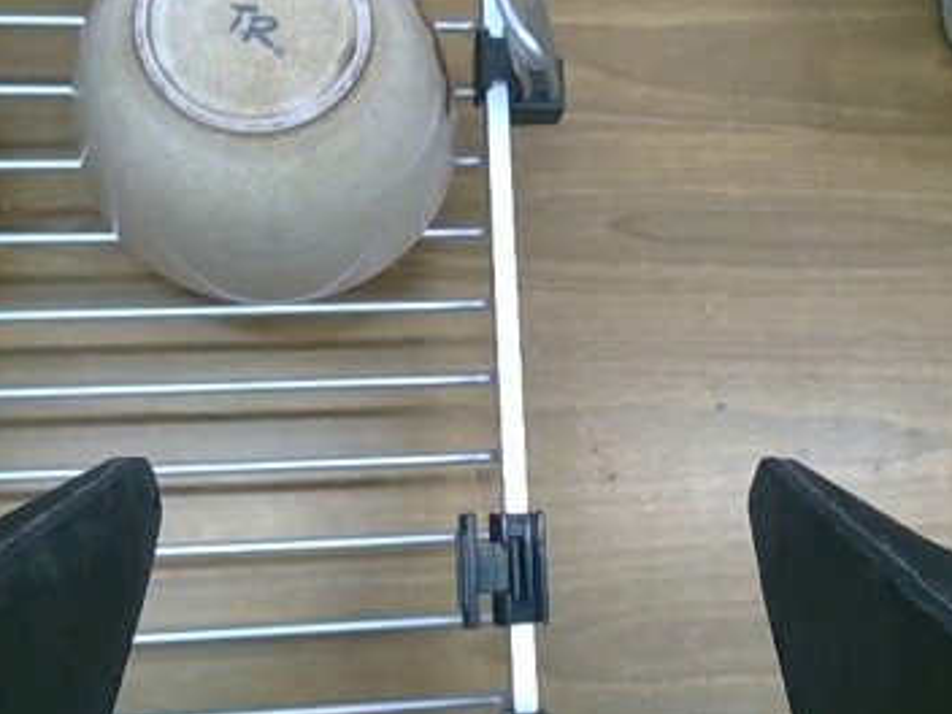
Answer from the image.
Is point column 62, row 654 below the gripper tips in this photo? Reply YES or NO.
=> YES.
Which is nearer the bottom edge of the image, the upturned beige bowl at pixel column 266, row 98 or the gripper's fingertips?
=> The gripper's fingertips.
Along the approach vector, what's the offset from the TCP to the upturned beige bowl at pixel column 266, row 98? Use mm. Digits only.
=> 142
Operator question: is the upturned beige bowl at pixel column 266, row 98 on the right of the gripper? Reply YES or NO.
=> NO.
